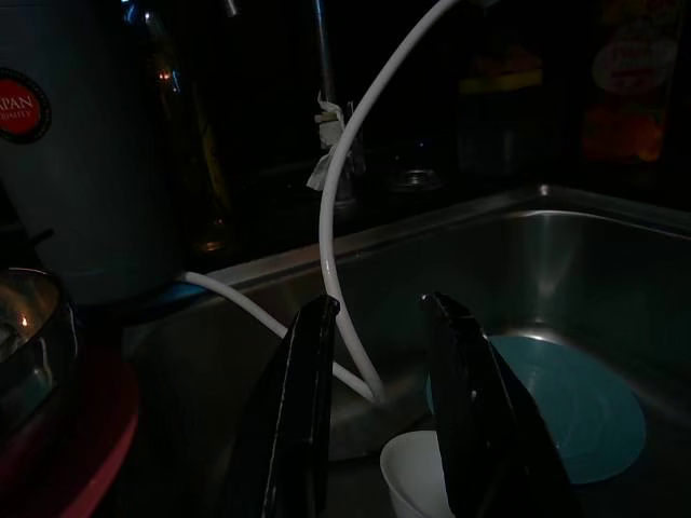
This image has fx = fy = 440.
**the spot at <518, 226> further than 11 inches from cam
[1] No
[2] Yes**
[2]

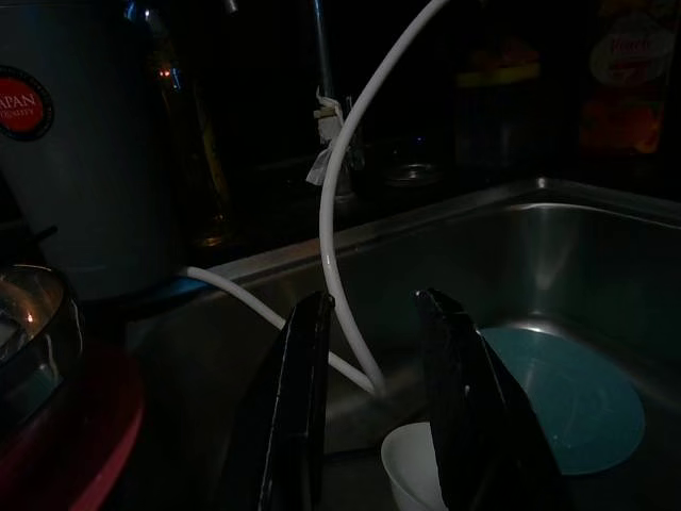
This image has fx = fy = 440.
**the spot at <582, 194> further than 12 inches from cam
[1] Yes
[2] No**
[1]

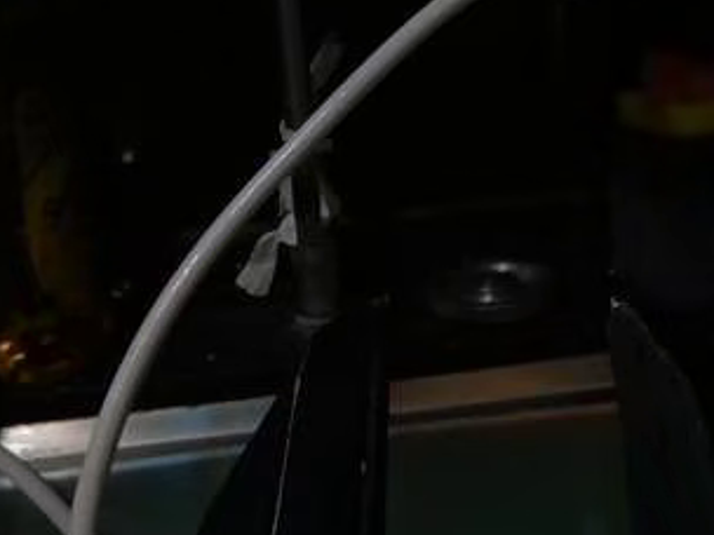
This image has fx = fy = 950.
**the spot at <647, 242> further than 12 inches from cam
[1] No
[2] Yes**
[2]

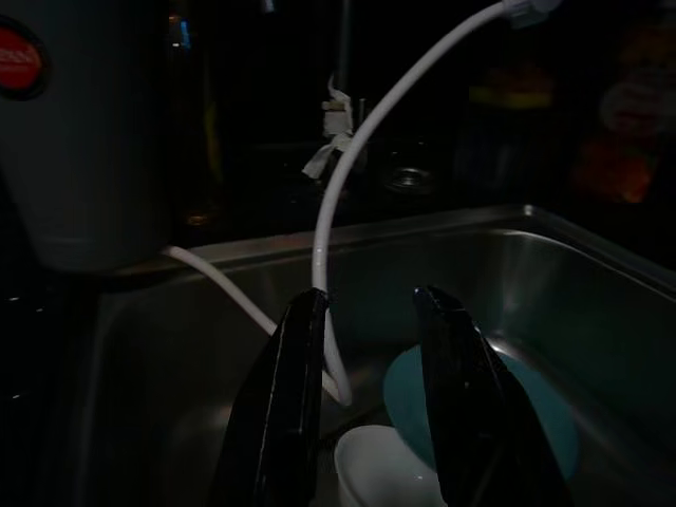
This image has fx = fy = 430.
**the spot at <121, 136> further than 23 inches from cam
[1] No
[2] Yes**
[1]

